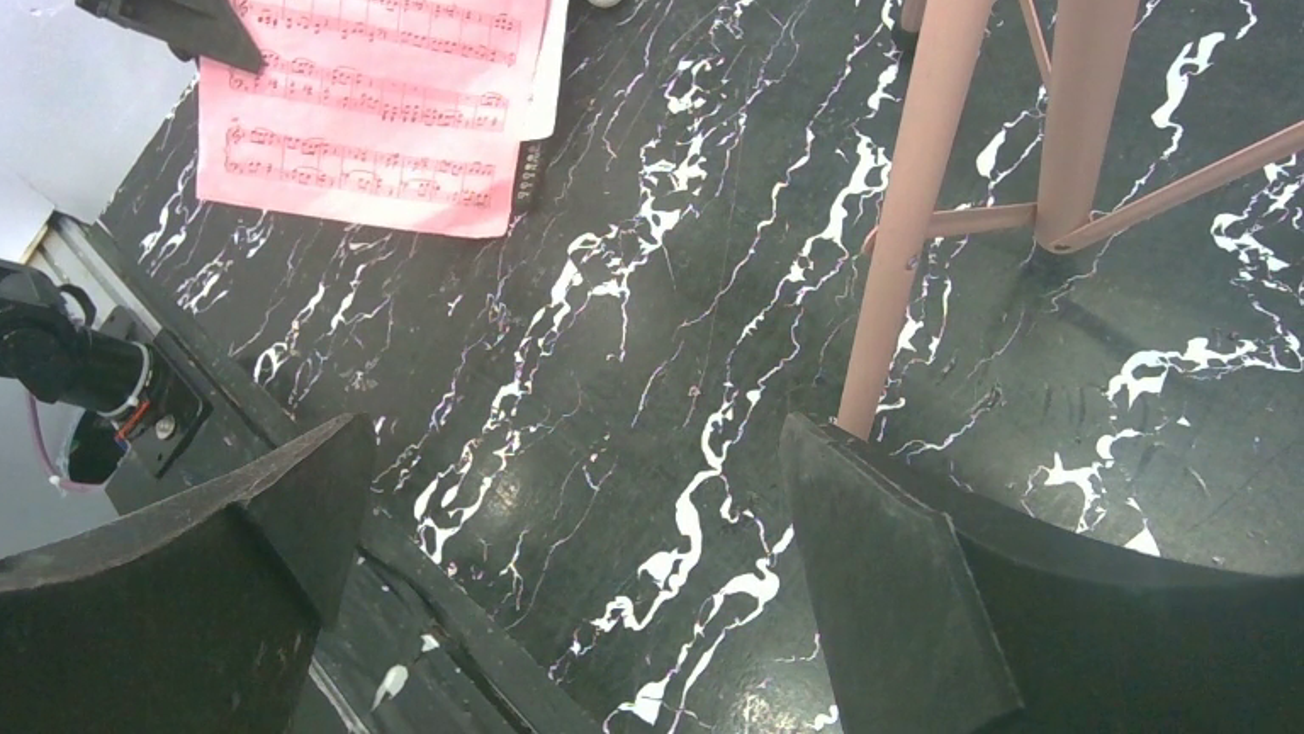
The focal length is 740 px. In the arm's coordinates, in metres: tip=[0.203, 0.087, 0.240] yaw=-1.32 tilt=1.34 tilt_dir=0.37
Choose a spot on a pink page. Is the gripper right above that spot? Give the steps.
Pink page: at (386, 4)
Where the gripper would land: (799, 565)
Error right in the image: about -0.194 m
Error up in the image: about 0.347 m
Image right, in the arm's axes = (cos(yaw), sin(yaw)) = (cos(-1.32), sin(-1.32)) = (0.248, -0.969)
Image up, in the arm's axes = (-sin(yaw), cos(yaw)) = (0.969, 0.248)
Move = error right * image right + error up * image up = -0.194 * (0.248, -0.969) + 0.347 * (0.969, 0.248) = (0.288, 0.274) m
Goal = tip + move = (0.203, 0.087) + (0.288, 0.274) = (0.491, 0.361) m
Distance to move = sqrt(0.288^2 + 0.274^2) = 0.398 m
Lined up (within 0.02 m)? 0.398 >= 0.02, so no
